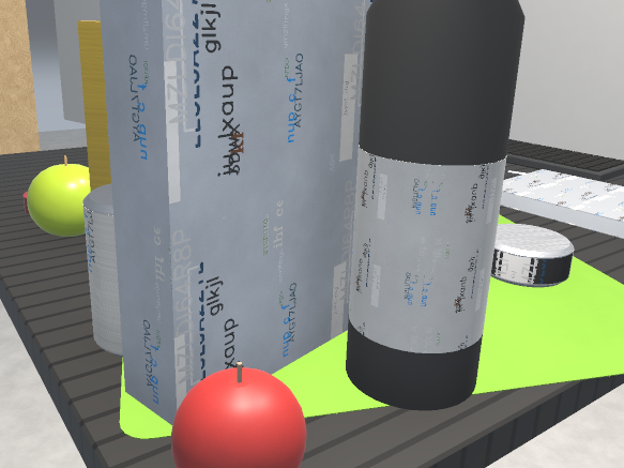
How much deeper does the keyboard at (566, 161) sit in the image than the book at (611, 209) (metres)? Tell me briefly.
Around 0.259 m deeper.
How much deeper does pixel (119, 333) sit in the image than pixel (455, 291) (metres)? Tell me briefly.
Around 0.057 m deeper.
How much deeper does pixel (352, 170) sit in the image than pixel (126, 212) (metres)? Tell me briefly.
Around 0.088 m deeper.
How much deeper does pixel (299, 97) sit in the image than pixel (511, 3) (metres)? Tell me briefly.
Around 0.048 m deeper.
How much deeper does the can at (531, 256) sit in the image than pixel (145, 239) (metres)? Tell me briefly.
Around 0.216 m deeper.
Estimate, in the real 3D scene, the distance from the book at (611, 209) to the keyboard at (566, 161). (in metres) Tell me briefly.
Close to 0.280 m.
